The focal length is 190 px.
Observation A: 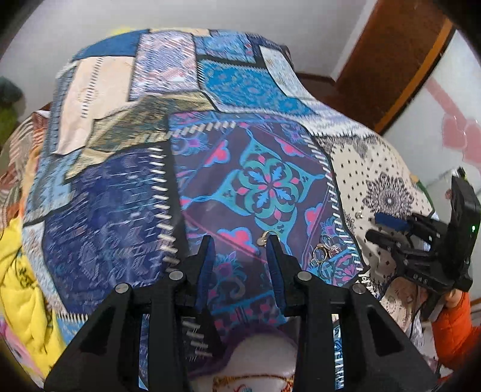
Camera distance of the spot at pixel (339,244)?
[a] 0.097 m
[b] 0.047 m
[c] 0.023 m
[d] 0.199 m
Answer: d
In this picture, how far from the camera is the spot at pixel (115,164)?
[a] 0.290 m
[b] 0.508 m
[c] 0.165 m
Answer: c
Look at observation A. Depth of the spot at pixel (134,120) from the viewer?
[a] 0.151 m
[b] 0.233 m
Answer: b
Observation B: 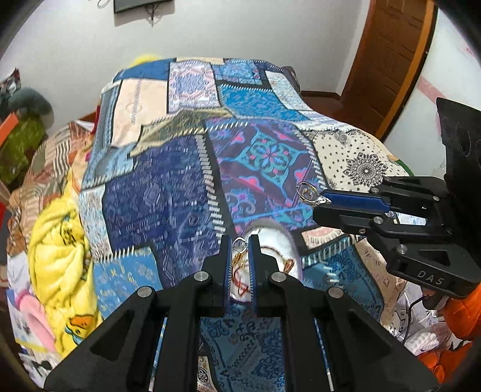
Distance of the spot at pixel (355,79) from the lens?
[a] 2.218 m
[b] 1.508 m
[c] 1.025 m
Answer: b
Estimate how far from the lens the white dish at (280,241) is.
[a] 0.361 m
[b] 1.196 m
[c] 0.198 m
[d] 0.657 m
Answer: c
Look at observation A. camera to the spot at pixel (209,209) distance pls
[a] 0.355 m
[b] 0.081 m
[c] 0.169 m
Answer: c
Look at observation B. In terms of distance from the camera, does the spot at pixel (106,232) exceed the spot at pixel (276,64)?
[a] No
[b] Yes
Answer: a
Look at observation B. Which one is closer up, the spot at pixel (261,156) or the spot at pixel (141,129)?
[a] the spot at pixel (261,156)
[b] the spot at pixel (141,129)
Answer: a
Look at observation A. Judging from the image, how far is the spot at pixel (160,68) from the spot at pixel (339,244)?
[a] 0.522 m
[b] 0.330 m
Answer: a
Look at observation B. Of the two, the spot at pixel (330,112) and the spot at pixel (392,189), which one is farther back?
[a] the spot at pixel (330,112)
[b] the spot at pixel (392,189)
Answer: a
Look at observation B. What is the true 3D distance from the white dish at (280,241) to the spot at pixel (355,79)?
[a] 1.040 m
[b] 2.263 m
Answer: b
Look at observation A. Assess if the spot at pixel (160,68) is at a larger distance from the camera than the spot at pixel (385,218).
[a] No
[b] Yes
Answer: b
